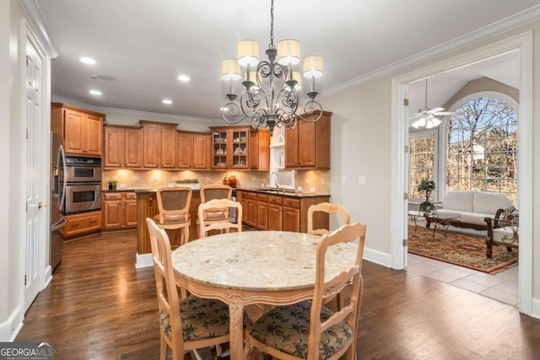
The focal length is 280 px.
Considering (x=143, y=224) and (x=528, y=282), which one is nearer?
(x=528, y=282)

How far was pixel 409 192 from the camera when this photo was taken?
7871 mm

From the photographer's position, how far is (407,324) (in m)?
2.30

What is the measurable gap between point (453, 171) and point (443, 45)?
467 cm

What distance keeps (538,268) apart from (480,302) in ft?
1.92

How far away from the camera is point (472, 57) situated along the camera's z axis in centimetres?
292

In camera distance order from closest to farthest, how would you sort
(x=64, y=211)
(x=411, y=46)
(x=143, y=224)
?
1. (x=411, y=46)
2. (x=143, y=224)
3. (x=64, y=211)

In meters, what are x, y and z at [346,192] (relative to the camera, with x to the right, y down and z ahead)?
(1.24, 0.21, 4.48)

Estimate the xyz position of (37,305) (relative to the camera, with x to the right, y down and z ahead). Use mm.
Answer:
(-2164, 1170, 2564)

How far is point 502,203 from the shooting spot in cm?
542

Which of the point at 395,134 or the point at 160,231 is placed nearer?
the point at 160,231

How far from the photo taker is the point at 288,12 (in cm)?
249

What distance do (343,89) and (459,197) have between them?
396 cm

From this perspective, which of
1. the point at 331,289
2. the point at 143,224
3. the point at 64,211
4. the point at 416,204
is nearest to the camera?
the point at 331,289

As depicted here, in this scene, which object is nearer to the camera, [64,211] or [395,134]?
[395,134]

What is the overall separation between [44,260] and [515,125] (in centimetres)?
811

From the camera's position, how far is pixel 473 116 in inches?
251

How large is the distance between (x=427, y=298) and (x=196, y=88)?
14.7ft

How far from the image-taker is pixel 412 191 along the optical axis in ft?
25.5

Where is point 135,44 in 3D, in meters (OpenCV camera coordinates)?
(-1.54, -1.55, 3.15)

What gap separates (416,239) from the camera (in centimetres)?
532

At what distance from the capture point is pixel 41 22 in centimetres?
264

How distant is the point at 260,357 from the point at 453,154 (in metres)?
7.06
